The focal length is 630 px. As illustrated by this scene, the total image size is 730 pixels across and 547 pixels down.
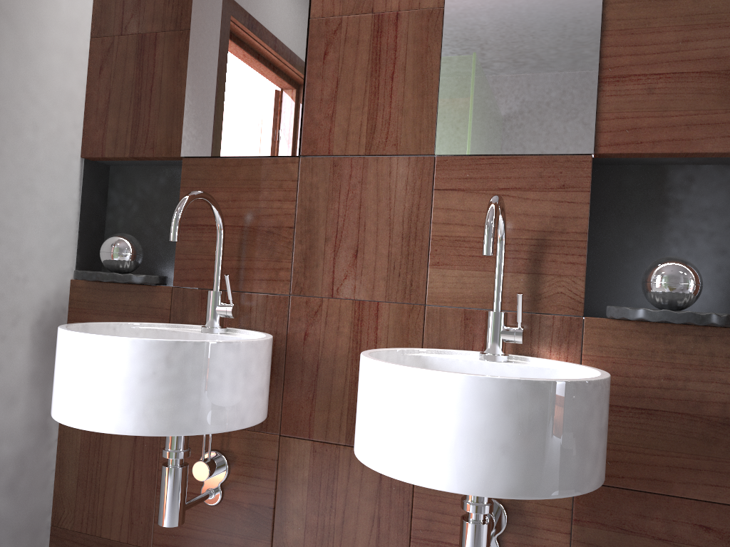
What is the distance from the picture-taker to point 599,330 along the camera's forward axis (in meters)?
1.22

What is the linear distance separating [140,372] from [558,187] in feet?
2.81

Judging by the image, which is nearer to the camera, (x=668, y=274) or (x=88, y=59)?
(x=668, y=274)

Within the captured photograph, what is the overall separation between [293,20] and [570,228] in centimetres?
79

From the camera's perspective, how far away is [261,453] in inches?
56.6

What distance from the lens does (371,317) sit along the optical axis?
1.37 meters

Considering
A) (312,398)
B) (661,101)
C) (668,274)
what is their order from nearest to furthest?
(668,274), (661,101), (312,398)

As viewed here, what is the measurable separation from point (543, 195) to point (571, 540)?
67 centimetres

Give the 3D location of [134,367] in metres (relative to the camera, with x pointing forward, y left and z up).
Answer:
(1.08, 0.39, -0.16)

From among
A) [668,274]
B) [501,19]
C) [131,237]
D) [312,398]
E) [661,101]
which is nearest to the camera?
[668,274]

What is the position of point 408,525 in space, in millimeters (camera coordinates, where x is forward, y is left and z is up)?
(1321, -90, -528)

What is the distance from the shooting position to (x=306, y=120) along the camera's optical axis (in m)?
1.44

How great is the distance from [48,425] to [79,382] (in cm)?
61

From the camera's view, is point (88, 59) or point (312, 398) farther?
point (88, 59)

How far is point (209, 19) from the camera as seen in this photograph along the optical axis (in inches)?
60.4

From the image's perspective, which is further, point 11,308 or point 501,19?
point 11,308

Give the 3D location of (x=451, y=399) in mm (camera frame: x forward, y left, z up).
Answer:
(889, -122, -177)

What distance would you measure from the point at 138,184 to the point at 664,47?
1.31m

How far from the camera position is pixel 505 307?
1278mm

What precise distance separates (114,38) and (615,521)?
1.61 m

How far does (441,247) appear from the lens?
52.2 inches

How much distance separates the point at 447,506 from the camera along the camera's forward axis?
4.25 ft

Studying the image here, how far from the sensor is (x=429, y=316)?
4.35 ft
